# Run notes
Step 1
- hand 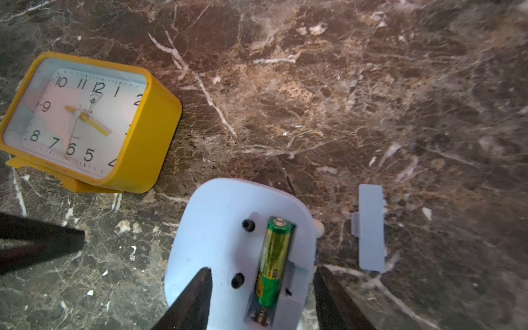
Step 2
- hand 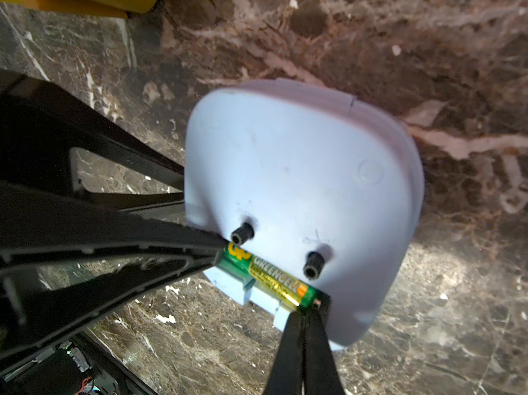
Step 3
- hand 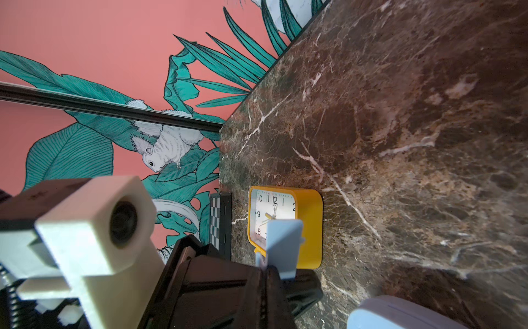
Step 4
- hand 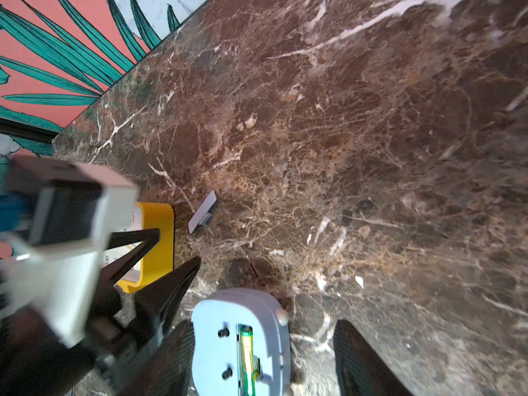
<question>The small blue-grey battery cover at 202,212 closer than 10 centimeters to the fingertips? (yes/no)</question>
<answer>no</answer>
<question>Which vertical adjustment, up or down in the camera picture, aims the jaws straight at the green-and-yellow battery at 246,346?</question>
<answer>down</answer>
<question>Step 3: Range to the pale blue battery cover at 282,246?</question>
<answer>around 9.2 centimeters</answer>
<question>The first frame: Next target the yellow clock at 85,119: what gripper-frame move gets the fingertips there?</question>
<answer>left: 15.9 centimeters, up: 5.1 centimeters and forward: 10.2 centimeters</answer>
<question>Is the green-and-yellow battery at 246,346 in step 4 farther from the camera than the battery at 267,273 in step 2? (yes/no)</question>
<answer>yes</answer>
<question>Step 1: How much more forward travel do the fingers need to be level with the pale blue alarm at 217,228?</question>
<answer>around 2.1 centimeters</answer>
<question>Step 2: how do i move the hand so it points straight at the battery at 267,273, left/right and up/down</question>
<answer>left: 1.3 centimeters and up: 1.5 centimeters</answer>
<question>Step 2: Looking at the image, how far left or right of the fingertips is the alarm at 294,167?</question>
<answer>left: 0.3 centimeters</answer>
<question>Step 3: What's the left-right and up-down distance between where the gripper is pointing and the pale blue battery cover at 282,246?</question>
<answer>right: 1.0 centimeters and up: 1.4 centimeters</answer>
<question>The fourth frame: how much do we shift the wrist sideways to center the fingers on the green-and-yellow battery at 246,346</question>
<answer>left: 1.3 centimeters</answer>
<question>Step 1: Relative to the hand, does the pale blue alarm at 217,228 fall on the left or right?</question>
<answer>left</answer>
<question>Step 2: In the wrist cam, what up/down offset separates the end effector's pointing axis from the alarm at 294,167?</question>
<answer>up: 5.8 centimeters</answer>
